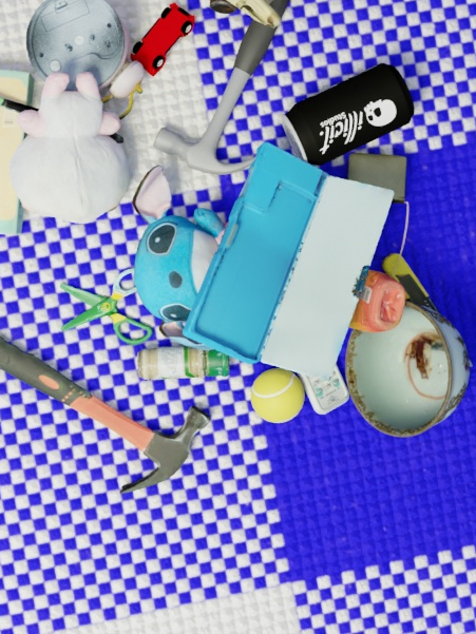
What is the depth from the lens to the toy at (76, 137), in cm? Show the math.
Opposite edges: (63, 72), (63, 222)
True size parallel to the image plane ≈ 17.2 cm
Size in the image = 222 - 72 = 150 px
Focal length ≈ 970 px
Depth = focal length * true size / size in the image = 970 * 17.2 / 150 = 111.2 cm
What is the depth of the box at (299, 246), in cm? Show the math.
Opposite edges: (325, 172), (251, 364)
True size parallel to the image plane ≈ 23.4 cm
Size in the image = sqrt((325 - 251)^2 + (364 - 172)^2) = 206 px
Depth = focal length * true size / size in the image = 970 * 23.4 / 206 = 110.2 cm
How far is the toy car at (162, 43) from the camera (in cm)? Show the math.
Opposite edges: (186, 11), (141, 65)
True size parallel to the image plane ≈ 8.5 cm
Size in the image = sqrt((186 - 141)^2 + (65 - 11)^2) = 70 px
Depth = focal length * true size / size in the image = 970 * 8.5 / 70 = 117.8 cm
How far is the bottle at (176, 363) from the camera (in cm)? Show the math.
Opposite edges: (135, 364), (229, 360)
True size parallel to the image plane ≈ 11.4 cm
Size in the image = sqrt((229 - 135)^2 + (364 - 360)^2) = 94 px
Depth = focal length * true size / size in the image = 970 * 11.4 / 94 = 117.6 cm
